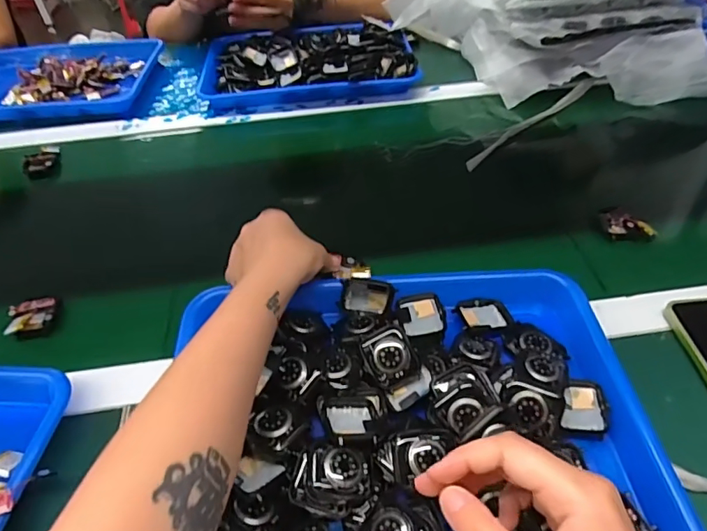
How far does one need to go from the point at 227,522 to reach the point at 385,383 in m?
0.135

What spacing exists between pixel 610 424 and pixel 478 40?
1.954 ft

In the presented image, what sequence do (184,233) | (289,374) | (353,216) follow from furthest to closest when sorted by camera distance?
(184,233)
(353,216)
(289,374)

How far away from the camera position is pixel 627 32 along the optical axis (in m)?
0.693

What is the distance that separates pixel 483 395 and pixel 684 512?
129 millimetres

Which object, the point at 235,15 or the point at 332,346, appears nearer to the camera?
the point at 332,346

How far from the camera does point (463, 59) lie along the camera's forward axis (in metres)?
0.812

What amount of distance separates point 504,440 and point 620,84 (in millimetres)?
620

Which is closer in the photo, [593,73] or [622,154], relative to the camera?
[593,73]

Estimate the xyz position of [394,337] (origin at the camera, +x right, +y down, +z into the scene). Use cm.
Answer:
(3.0, 5.3, 37.0)

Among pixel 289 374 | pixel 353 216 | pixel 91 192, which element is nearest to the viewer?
pixel 289 374

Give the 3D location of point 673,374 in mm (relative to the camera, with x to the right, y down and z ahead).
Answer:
(256, 87, 403)

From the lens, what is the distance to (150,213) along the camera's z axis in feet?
4.853

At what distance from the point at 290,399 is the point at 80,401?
16.7 centimetres

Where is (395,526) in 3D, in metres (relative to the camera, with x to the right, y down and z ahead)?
(0.024, 0.150, 0.289)

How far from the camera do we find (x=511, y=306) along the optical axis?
1.465 ft

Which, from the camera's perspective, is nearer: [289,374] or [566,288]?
[289,374]

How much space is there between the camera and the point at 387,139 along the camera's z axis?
882 millimetres

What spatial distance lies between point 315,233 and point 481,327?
2.465ft

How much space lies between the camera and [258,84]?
771 millimetres

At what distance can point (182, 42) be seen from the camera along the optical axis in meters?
0.922

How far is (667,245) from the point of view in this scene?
2.966 ft

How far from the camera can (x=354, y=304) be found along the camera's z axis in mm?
425
